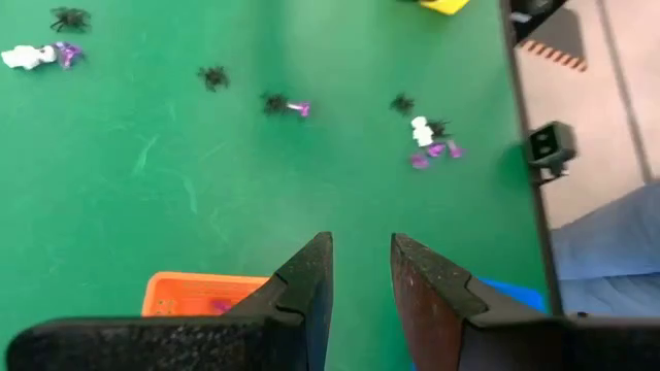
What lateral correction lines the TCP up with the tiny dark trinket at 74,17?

Left: 267 millimetres.

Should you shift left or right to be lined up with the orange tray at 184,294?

Left.

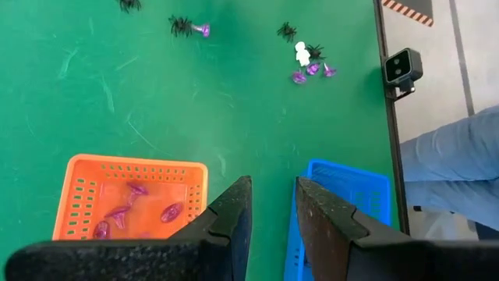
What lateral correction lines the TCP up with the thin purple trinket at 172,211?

Left: 94 millimetres.

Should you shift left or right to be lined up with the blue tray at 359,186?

Right.

